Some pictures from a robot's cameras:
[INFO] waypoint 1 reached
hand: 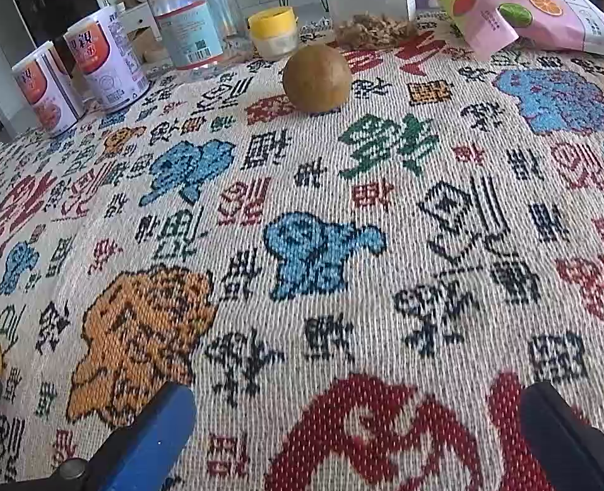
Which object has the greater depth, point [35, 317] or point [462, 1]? point [462, 1]
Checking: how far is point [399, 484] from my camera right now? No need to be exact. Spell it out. eleven centimetres
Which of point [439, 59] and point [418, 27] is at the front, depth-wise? point [439, 59]
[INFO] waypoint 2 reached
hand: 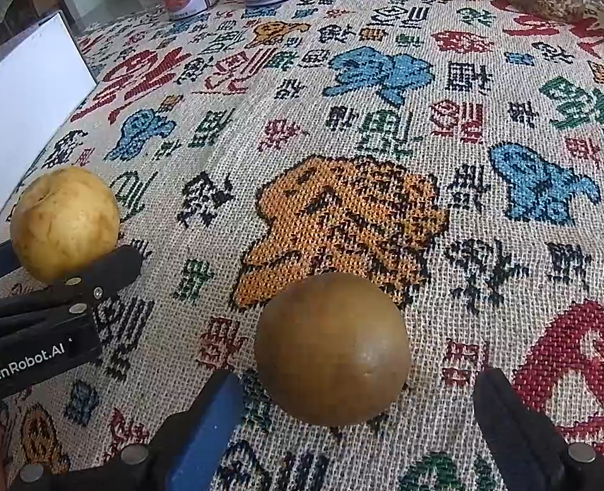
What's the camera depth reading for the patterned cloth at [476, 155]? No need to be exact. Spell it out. eighteen centimetres
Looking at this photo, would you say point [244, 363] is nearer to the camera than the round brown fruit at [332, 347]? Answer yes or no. no
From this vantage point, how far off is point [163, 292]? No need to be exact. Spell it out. seventeen centimetres
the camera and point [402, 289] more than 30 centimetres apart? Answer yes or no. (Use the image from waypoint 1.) no
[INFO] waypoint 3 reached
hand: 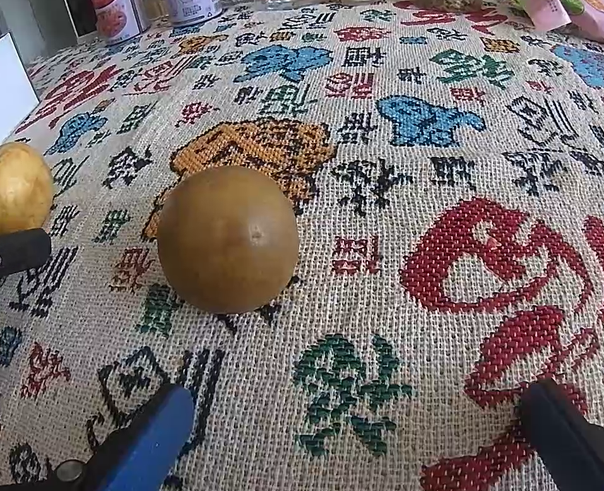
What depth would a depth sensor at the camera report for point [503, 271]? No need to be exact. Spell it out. thirteen centimetres
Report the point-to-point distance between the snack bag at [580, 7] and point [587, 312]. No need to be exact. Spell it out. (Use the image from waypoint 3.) thirty-four centimetres
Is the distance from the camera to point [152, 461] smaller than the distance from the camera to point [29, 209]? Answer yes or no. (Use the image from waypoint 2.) yes
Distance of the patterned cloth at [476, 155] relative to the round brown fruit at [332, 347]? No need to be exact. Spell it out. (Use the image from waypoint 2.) thirteen centimetres
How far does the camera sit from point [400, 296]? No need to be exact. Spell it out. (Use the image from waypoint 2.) fifteen centimetres
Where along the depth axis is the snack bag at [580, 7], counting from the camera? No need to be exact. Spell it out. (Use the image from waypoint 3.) twenty-five centimetres
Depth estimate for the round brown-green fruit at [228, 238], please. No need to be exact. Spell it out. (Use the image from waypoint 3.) eleven centimetres
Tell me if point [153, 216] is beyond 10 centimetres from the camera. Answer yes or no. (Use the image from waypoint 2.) yes
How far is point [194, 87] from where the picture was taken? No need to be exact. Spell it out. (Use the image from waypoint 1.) thirty-six centimetres
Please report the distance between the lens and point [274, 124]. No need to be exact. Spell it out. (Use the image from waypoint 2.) twenty-three centimetres
